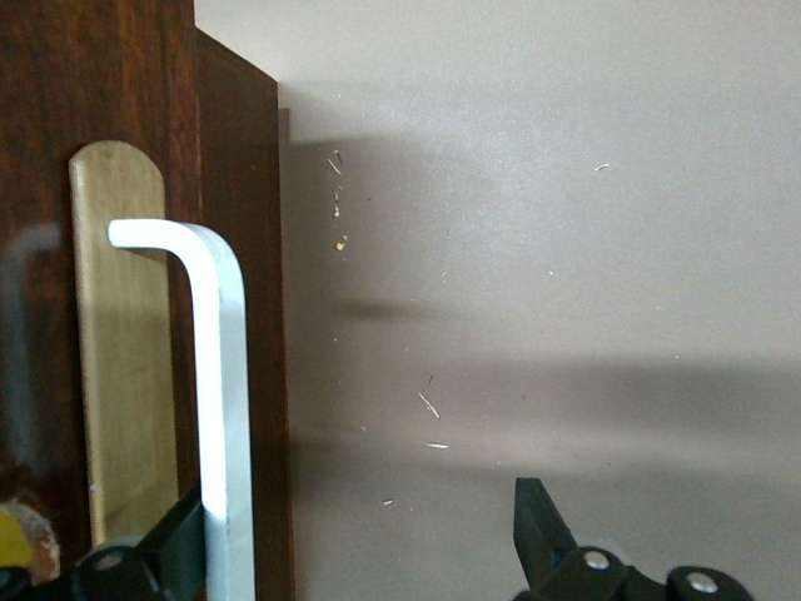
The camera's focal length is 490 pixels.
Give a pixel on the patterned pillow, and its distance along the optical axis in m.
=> I don't see the patterned pillow anywhere in the frame.
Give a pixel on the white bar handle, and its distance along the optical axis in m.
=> (229, 376), 0.12 meters
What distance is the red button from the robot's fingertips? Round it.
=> I can't find the red button in this picture.
